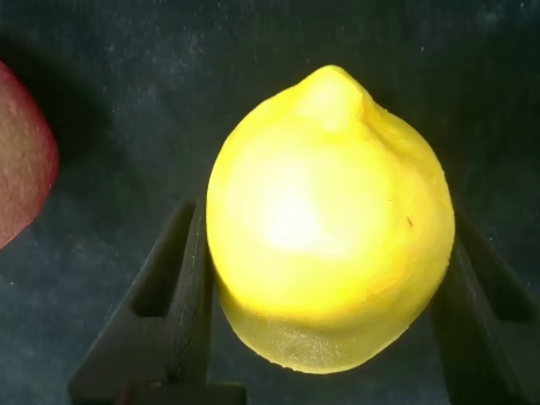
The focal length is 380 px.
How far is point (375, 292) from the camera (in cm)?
8.1
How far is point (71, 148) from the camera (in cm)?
11.9
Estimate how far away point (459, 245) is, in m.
0.101
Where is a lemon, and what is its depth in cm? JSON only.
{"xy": [331, 221], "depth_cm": 7.7}
